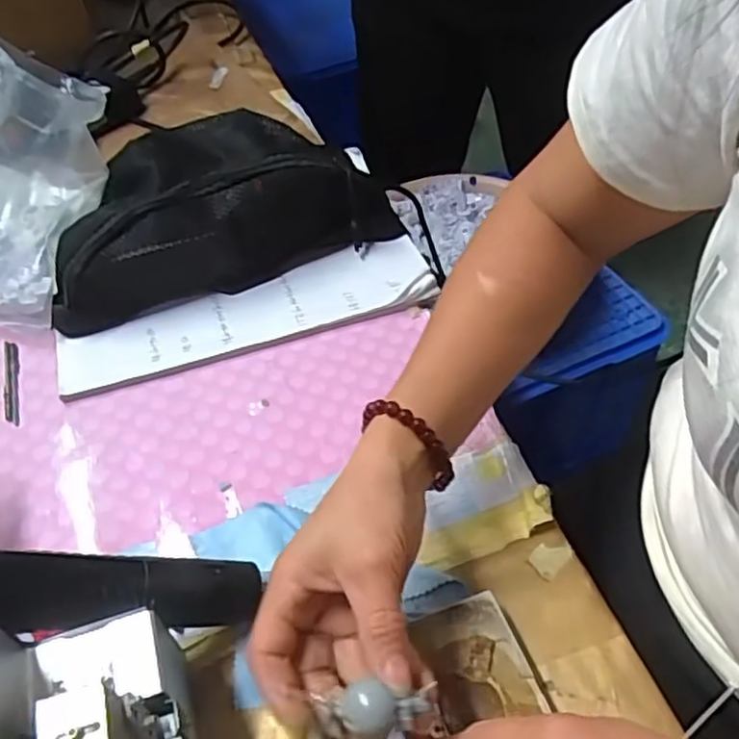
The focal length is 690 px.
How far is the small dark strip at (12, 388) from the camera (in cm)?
50.8
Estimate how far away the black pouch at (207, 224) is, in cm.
56.0
